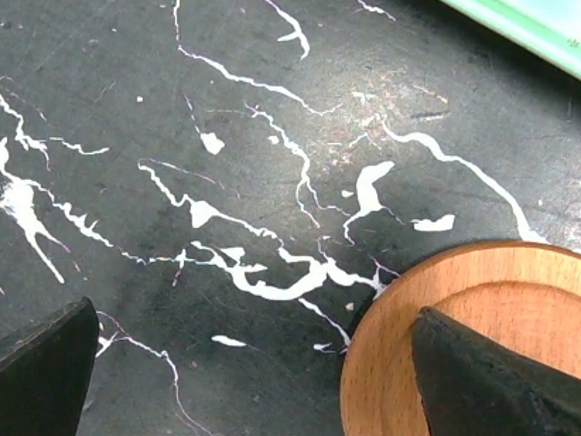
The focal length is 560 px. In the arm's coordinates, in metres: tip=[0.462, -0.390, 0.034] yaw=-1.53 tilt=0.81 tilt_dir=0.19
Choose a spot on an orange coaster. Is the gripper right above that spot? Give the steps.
Orange coaster: pixel (542, 300)
Spot straight below the gripper: (259, 308)
Gap right in the picture ~ 0.076 m
Gap up in the picture ~ 0.005 m
Picture right, in the arm's axes = (cos(yaw), sin(yaw)) = (cos(-1.53), sin(-1.53)) = (0.041, -0.999)
Picture up, in the arm's axes = (-sin(yaw), cos(yaw)) = (0.999, 0.041)
Move = gap right * picture right + gap up * picture up = 0.076 * (0.041, -0.999) + 0.005 * (0.999, 0.041) = (0.008, -0.076) m
Target = tip + move = (0.462, -0.390) + (0.008, -0.076) = (0.470, -0.466) m
Length of the move = sqrt(0.008**2 + (-0.076)**2) = 0.076 m
Lined up (within 0.02 m)? 0.076 >= 0.02, so no
